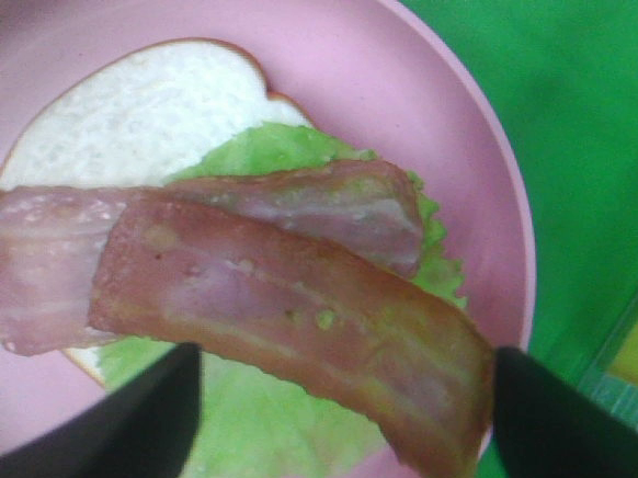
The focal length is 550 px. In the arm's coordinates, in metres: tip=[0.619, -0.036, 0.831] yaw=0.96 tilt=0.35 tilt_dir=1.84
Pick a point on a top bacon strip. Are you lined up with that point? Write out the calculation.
Top bacon strip: at (297, 318)
Spot straight below the gripper: (351, 385)
Gap right in the image ≈ -0.011 m
Gap up in the image ≈ 0.014 m
Image right, in the arm's axes = (cos(yaw), sin(yaw)) = (cos(0.96), sin(0.96)) = (0.574, 0.819)
Image up, in the arm's axes = (-sin(yaw), cos(yaw)) = (-0.819, 0.574)
Move = gap right × image right + gap up × image up = -0.011 × (0.574, 0.819) + 0.014 × (-0.819, 0.574) = (-0.018, -0.001) m
Target = tip + move = (0.619, -0.036) + (-0.018, -0.001) = (0.601, -0.037) m
Distance to move = √((-0.018)² + (-0.001)²) = 0.018 m
Lined up (within 0.02 m)? 0.018 < 0.02, so yes
